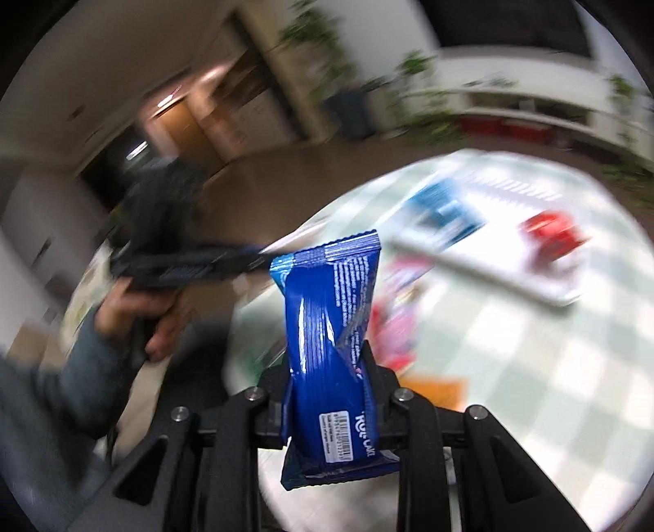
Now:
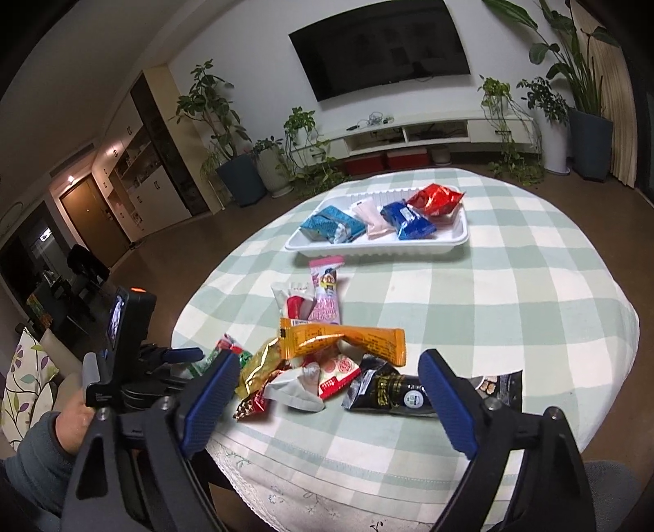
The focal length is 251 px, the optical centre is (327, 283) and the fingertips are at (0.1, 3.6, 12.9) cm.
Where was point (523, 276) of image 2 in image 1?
[609, 368]
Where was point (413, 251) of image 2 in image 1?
[515, 288]
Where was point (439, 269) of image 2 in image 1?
[535, 320]
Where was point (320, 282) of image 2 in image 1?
[401, 292]
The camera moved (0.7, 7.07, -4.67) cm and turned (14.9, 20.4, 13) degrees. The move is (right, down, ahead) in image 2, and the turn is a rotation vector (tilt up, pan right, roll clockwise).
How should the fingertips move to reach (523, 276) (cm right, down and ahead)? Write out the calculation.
Same point in image 1: (609, 368)
Lens distortion: noticeable, but triangulation still works here
With the camera's turn undone = (609, 368) rotated by (-14.9, -20.4, -13) degrees = (488, 366)
Parallax in y = 366 - 276 = 90 px
Pixels from centre = 366 - 283 = 83 px
Depth = (focal length * move down - pixels from centre * move ahead) / parallax = (251 * 7.07 - 83 * (-4.67)) / 90 = (1774.57 - (-387.61)) / 90 = 2162.18 / 90 = 24.0 cm
Right of the camera ~ 24.3 cm
Down from the camera ~ -0.9 cm
From the fingertips = (right, down, depth) - fingertips = (24.3, -0.9, 24.0) - (0.1, 3.6, 12.9) = (24.2, -4.5, 11.1) cm
Between the fingers? no
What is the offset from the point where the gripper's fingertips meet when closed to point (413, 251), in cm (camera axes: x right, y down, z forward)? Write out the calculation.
Same point in image 1: (515, 288)
Lens distortion: too large to triangulate
Depth ~ 32.1 cm
Right of the camera ~ 11.6 cm
Down from the camera ~ -4.3 cm
From the fingertips = (right, down, depth) - fingertips = (11.6, -4.3, 32.1) - (0.1, 3.6, 12.9) = (11.5, -7.9, 19.2) cm
Between the fingers? no
